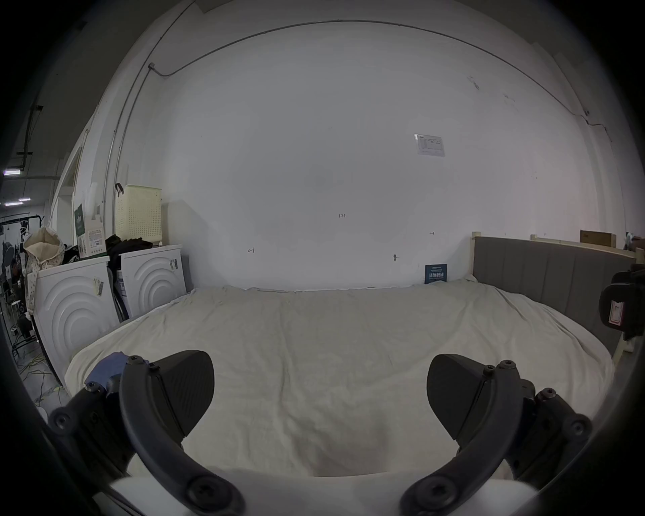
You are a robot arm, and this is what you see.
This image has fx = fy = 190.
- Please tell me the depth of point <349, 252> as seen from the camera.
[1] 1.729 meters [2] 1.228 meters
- [2]
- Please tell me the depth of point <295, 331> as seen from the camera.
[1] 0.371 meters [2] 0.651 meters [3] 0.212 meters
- [2]
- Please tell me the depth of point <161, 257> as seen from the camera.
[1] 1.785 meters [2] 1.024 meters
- [2]
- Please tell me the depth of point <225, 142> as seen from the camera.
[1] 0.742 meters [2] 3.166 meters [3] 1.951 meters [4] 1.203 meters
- [4]
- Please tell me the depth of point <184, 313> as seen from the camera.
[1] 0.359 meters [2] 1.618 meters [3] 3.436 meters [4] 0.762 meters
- [4]
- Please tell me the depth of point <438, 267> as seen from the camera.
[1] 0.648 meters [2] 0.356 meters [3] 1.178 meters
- [3]
